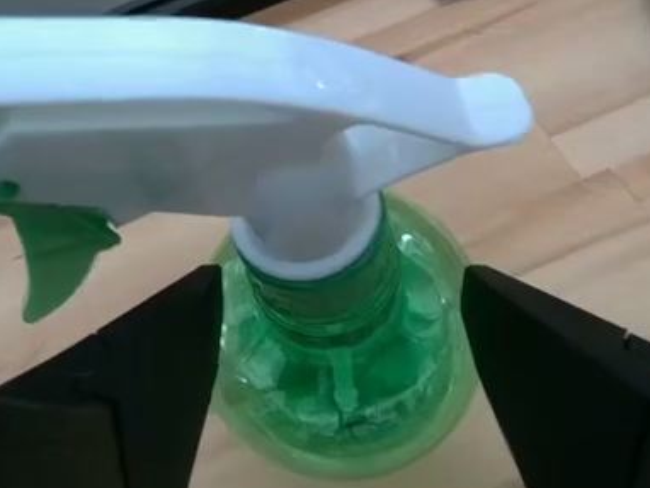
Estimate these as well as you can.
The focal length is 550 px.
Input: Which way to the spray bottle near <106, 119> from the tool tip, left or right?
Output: left
